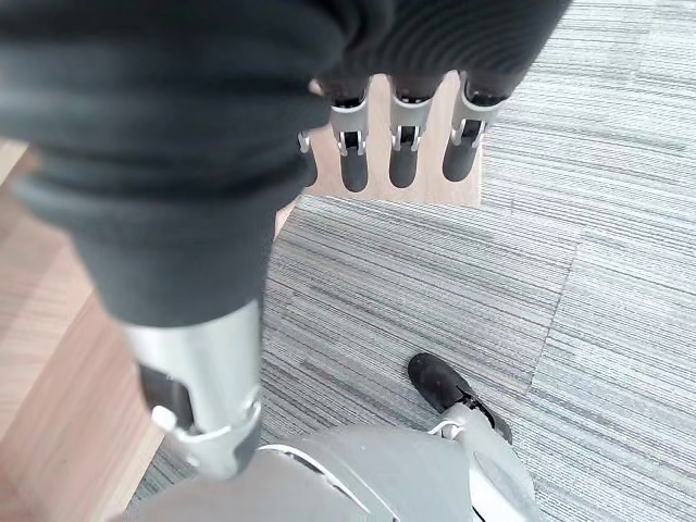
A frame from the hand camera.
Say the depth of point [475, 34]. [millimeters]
About 68 mm from the camera.
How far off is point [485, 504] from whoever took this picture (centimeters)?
Roughly 21.6 cm from the viewpoint.
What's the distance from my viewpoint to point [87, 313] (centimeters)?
It's about 64.2 cm away.
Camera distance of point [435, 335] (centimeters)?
It's 56.8 cm away.
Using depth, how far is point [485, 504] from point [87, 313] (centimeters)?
Best guess: 70.0 cm.
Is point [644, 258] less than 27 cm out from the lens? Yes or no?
No
